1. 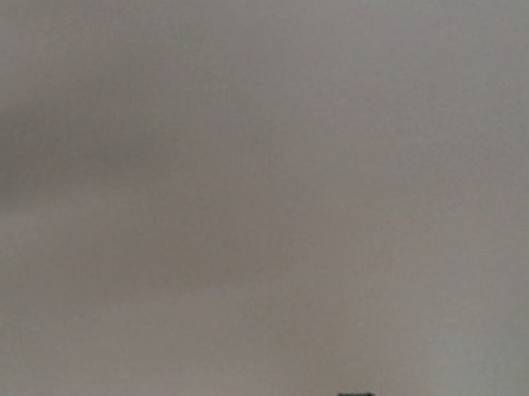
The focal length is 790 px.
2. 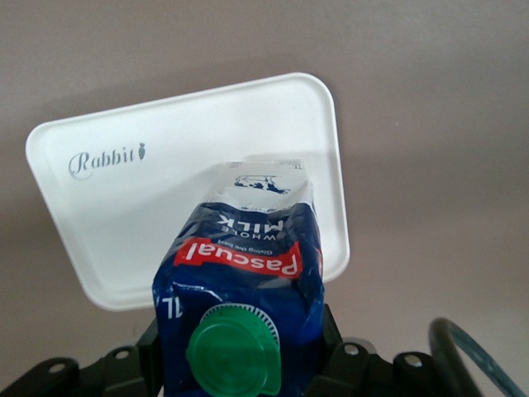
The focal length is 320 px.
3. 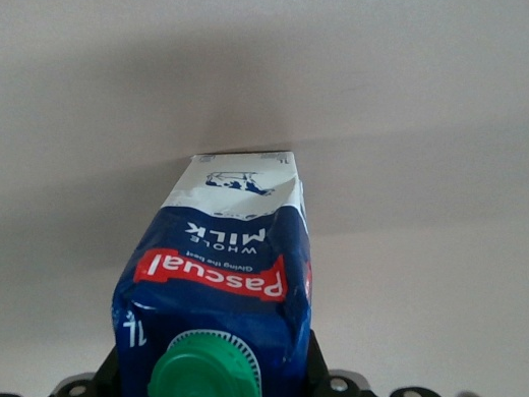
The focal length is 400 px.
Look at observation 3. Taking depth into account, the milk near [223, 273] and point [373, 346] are 12 inches apart.
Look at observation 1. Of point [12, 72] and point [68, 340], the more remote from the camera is point [68, 340].
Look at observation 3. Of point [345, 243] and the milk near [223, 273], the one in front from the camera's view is the milk near [223, 273].
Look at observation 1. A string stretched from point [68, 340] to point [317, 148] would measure 10 inches.
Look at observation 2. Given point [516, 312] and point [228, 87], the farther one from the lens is point [516, 312].
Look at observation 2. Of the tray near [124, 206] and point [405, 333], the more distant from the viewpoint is point [405, 333].
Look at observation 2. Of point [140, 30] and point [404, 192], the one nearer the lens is point [140, 30].
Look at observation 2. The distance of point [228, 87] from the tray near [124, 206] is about 7 inches.
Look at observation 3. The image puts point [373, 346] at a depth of 15 inches.
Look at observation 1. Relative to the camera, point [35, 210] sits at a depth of 22 inches.
